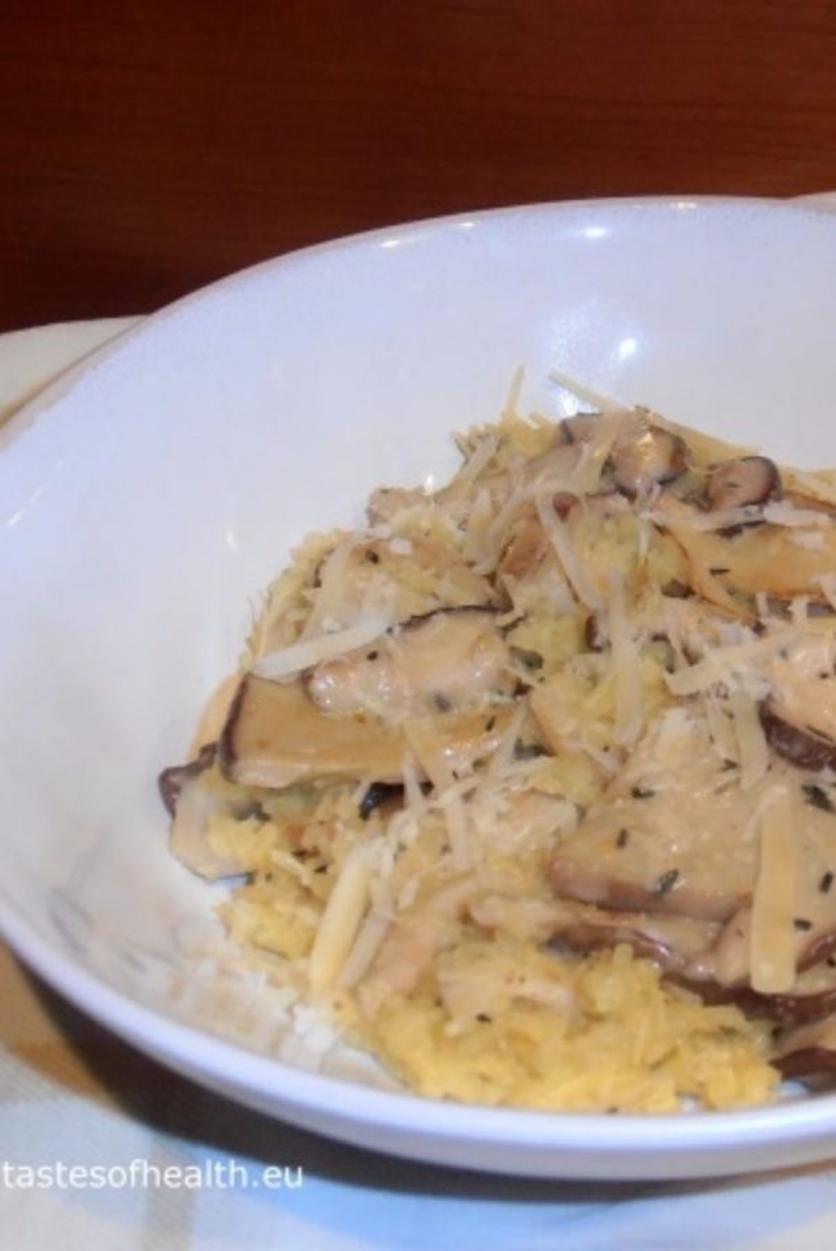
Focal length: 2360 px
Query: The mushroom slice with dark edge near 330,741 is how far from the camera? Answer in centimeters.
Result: approximately 41.0cm
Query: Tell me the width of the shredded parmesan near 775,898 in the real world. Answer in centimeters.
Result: approximately 0.7cm
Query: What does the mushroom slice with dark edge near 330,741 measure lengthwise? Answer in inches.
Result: approximately 1.9in
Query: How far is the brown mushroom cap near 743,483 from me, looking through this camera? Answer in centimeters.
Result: approximately 45.8cm
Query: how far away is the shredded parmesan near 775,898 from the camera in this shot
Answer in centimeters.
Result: approximately 37.0cm
